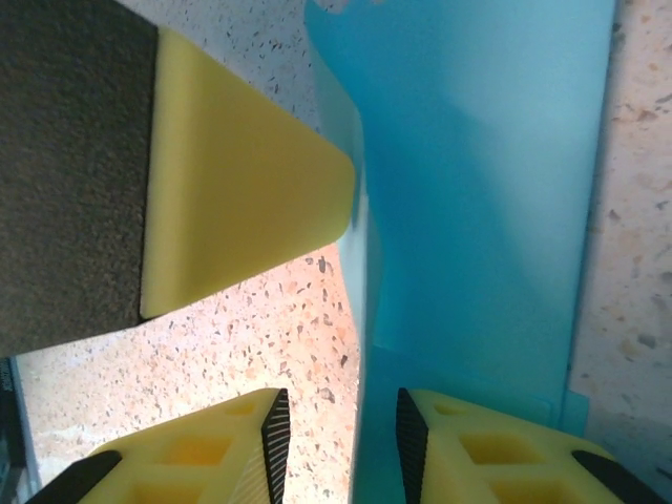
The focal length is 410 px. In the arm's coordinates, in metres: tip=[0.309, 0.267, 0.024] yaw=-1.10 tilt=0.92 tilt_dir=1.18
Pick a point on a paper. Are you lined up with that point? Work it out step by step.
Paper: pixel (483, 179)
Spot straight below the gripper: (386, 400)
Gap right in the picture ≈ 0.030 m
Gap up in the picture ≈ 0.052 m
Picture right, in the arm's axes = (cos(yaw), sin(yaw)) = (cos(-1.10), sin(-1.10)) = (0.454, -0.891)
Picture up, in the arm's axes = (-sin(yaw), cos(yaw)) = (0.891, 0.454)
Move = gap right × picture right + gap up × picture up = 0.030 × (0.454, -0.891) + 0.052 × (0.891, 0.454) = (0.060, -0.003) m
New position = tip + move = (0.309, 0.267) + (0.060, -0.003) = (0.369, 0.264) m
Distance to move = √(0.060² + (-0.003)²) = 0.060 m
Lined up (within 0.02 m)? 0.060 ≥ 0.02, so no
